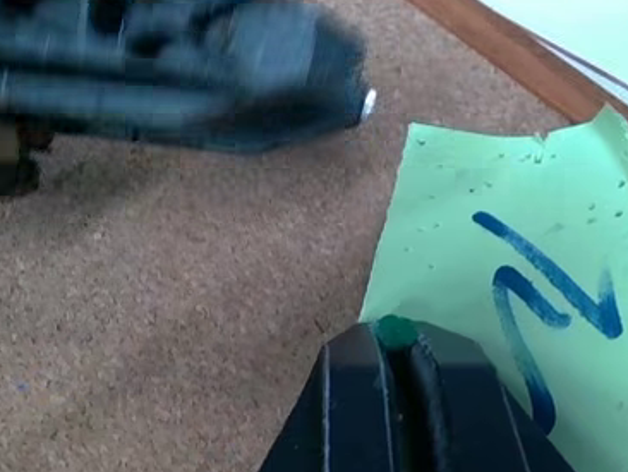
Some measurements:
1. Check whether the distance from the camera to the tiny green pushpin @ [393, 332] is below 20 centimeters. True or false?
true
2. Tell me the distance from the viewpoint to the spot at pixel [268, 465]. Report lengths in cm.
6.8 centimeters.
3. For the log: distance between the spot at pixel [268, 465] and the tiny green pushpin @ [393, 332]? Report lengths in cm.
Just about 3.6 centimeters.
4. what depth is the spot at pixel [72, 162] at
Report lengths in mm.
The camera is 213 millimeters from the spot at pixel [72, 162].
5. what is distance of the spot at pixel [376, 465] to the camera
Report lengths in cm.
That's 6.3 centimeters.
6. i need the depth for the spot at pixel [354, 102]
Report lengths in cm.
It's roughly 13.4 centimeters from the lens.
